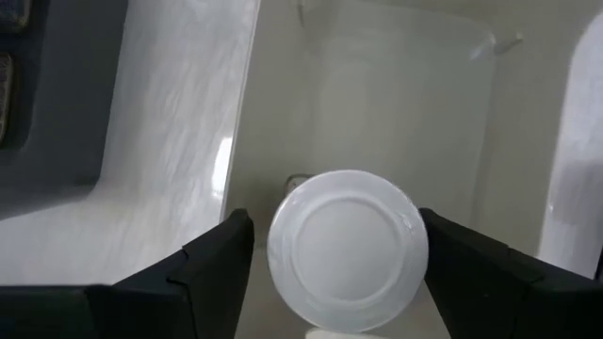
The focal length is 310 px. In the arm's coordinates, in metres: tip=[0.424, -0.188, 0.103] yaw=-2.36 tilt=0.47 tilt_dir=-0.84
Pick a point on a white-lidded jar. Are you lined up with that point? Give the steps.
White-lidded jar: pixel (348, 247)
Spot straight below the gripper: (332, 226)
Gap right in the image: about 0.001 m
Gap up in the image: about -0.004 m
Image right, in the arm's axes = (cos(yaw), sin(yaw)) = (cos(-2.36), sin(-2.36)) = (-0.710, -0.704)
Image up, in the arm's axes = (-sin(yaw), cos(yaw)) = (0.704, -0.710)
Move = gap right * image right + gap up * image up = 0.001 * (-0.710, -0.704) + (-0.004) * (0.704, -0.710) = (-0.004, 0.002) m
New position = tip + move = (0.424, -0.188) + (-0.004, 0.002) = (0.420, -0.186) m
Length of the move = sqrt((-0.004)^2 + 0.002^2) = 0.004 m
Lined up (within 0.02 m)? 0.004 < 0.02, so yes
